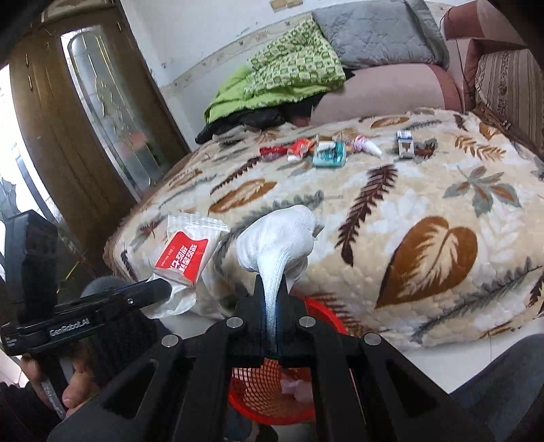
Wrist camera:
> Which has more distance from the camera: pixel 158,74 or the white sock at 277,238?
pixel 158,74
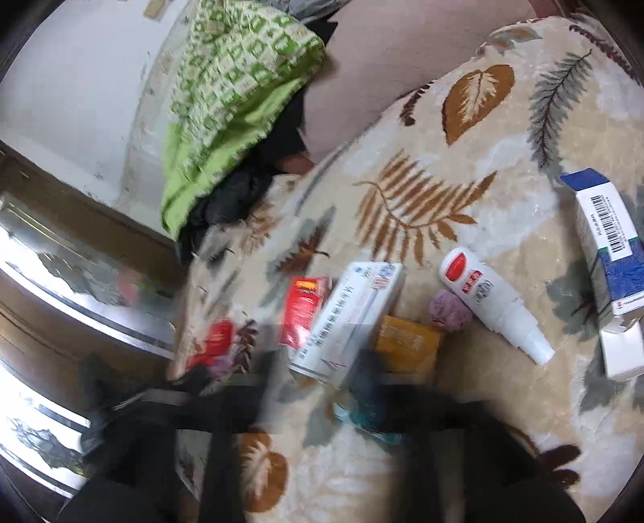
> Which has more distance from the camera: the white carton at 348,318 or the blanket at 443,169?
the blanket
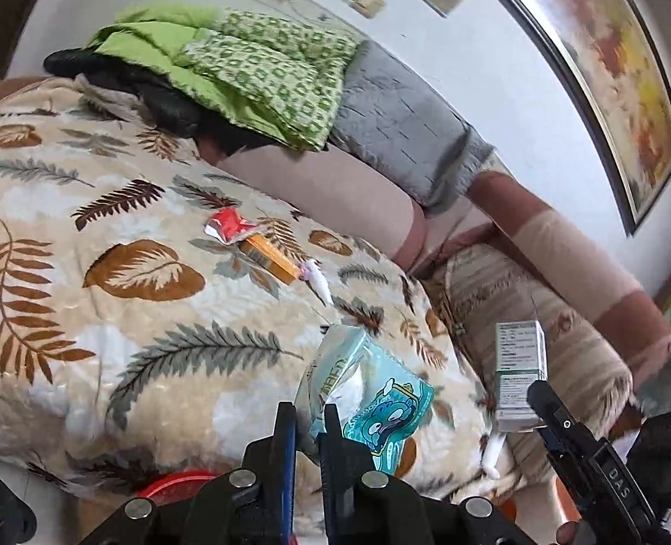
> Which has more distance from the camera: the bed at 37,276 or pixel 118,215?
pixel 118,215
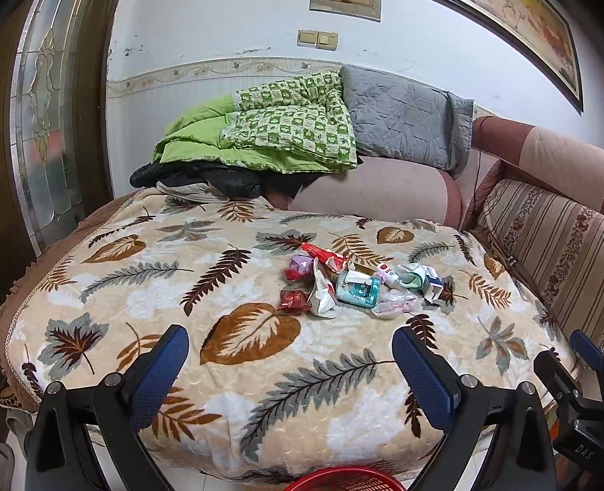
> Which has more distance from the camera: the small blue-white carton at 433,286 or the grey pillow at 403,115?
the grey pillow
